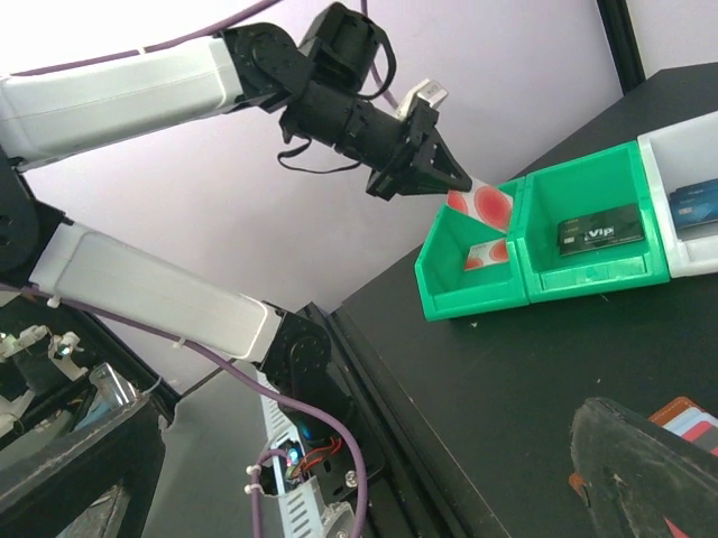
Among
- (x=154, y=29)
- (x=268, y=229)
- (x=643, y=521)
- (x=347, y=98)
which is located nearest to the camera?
(x=643, y=521)

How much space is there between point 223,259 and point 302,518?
0.42 meters

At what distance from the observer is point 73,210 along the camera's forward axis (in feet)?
2.06

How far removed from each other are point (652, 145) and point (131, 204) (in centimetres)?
67.4

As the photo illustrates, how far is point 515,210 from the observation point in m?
0.50

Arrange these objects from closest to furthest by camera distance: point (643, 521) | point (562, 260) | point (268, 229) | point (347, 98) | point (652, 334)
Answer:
point (643, 521) → point (652, 334) → point (347, 98) → point (562, 260) → point (268, 229)

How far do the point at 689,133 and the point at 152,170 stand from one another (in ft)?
2.20

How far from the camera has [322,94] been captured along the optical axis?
0.41 m

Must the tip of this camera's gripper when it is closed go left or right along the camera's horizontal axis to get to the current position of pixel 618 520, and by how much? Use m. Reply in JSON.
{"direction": "right", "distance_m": 0.045}

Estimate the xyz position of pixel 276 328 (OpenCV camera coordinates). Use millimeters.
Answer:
(-72, 54, 407)

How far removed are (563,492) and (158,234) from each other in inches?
24.21

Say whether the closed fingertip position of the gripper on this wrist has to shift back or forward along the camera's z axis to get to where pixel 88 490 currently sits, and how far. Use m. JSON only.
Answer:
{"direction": "back", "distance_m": 0.025}

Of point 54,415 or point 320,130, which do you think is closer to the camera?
point 320,130

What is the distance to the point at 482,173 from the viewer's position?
2.619 ft

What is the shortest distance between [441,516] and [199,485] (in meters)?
0.33

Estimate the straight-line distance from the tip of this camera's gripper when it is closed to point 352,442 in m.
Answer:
0.35

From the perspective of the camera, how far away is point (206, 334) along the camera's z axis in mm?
375

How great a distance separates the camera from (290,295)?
2.497 feet

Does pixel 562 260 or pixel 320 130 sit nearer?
pixel 320 130

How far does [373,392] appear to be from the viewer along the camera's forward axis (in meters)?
0.51

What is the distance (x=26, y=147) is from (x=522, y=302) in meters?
0.44

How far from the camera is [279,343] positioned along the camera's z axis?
41.1cm

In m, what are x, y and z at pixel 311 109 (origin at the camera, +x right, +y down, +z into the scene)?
(-0.041, -0.153, 0.416)

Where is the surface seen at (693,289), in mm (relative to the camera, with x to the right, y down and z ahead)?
(301, 17, 385)

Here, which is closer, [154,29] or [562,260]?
[562,260]

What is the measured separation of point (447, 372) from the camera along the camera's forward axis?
1.537 ft

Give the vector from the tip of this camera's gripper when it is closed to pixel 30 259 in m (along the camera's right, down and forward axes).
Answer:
(-0.226, -0.041, 0.204)
